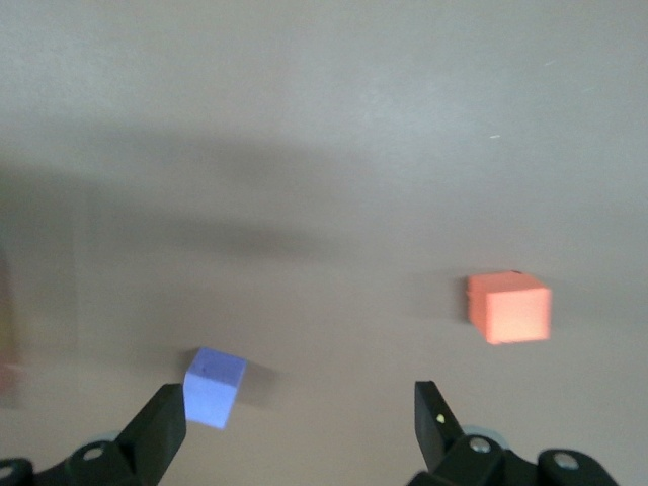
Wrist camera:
1. Sorting the purple cube at (213, 386) and the orange-red block at (509, 309) by pixel x in descending order, which comes first, the orange-red block at (509, 309) or the purple cube at (213, 386)?
The orange-red block.
2. Treated as a south-up map, would the purple cube at (213, 386) lie to the north of the orange-red block at (509, 309)?
Yes.
3. If the orange-red block at (509, 309) were nudged slightly to the left from the camera's view, would the orange-red block at (509, 309) and the purple cube at (213, 386) end up further apart or closer together?
Closer together.
